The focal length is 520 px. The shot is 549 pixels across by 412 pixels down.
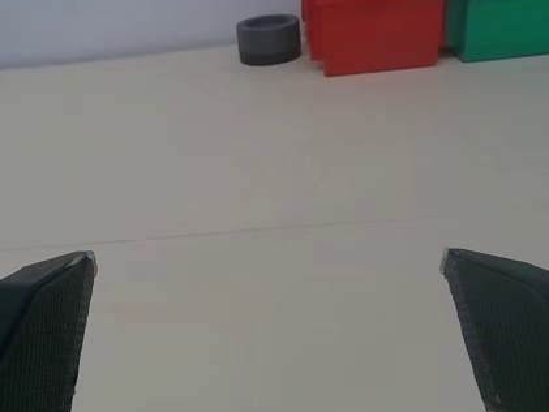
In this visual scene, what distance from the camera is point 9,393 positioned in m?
0.06

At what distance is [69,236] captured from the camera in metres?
0.32

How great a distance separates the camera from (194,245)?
0.30 metres

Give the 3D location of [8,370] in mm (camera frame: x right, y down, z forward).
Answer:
(-34, 21, 62)

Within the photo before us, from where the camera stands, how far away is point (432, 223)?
0.30 m

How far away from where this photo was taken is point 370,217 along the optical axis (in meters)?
0.31

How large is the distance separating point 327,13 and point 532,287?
47.5cm

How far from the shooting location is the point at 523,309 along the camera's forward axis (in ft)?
0.26

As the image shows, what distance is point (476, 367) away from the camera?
94 mm

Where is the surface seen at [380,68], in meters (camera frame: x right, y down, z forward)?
(0.107, -0.141, 0.542)

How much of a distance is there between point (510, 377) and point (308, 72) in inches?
20.46

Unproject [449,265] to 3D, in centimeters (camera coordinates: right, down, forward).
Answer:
(3.4, 1.2, 10.4)

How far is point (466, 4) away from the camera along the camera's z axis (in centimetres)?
51.0

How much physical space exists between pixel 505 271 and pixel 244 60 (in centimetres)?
56.7

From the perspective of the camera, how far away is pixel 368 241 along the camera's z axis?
0.29 meters
